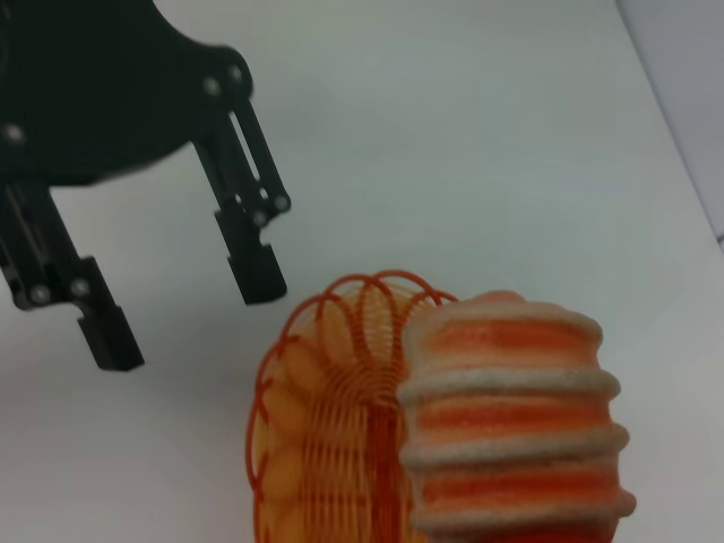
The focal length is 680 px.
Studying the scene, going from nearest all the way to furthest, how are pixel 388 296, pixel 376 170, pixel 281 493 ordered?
pixel 281 493
pixel 388 296
pixel 376 170

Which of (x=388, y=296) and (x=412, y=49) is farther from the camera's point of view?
(x=412, y=49)

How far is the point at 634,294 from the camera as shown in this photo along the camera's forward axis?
0.42 meters

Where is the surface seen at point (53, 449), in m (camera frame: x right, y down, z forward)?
(-0.141, 0.079, 0.310)

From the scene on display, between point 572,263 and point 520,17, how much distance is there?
8.50 inches

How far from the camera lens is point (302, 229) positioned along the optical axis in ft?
1.29

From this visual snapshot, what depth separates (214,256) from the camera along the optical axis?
1.226ft

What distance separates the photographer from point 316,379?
0.33 meters

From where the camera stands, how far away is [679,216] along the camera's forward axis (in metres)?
0.46

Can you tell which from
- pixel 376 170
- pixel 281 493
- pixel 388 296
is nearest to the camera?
pixel 281 493

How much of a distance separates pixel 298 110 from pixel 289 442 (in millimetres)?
220

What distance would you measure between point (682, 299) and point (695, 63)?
0.552ft

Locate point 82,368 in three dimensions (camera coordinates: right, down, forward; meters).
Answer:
(-0.137, 0.045, 0.330)

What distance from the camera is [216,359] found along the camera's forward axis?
34.6cm

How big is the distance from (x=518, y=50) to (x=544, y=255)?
0.578 feet

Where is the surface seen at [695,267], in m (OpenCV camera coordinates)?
(0.209, -0.004, 0.444)

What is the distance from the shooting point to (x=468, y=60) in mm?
493

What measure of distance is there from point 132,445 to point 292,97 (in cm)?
23.5

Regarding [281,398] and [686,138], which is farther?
[686,138]

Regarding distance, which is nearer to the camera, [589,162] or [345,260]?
[345,260]

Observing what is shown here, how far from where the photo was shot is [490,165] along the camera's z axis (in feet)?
1.47

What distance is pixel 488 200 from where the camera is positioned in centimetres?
43.4

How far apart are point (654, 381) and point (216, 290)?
9.90 inches
